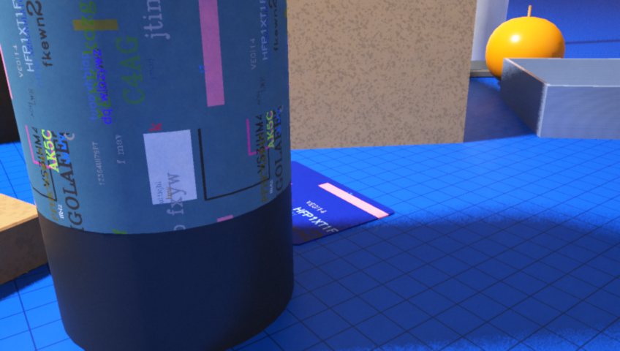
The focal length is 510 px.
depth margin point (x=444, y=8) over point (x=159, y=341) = 156 mm
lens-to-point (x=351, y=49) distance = 295 mm
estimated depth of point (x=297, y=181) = 261 mm
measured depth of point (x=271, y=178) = 140 mm
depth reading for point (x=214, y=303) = 136 mm
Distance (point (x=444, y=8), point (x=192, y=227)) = 225 mm
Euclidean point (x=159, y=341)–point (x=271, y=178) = 53 mm
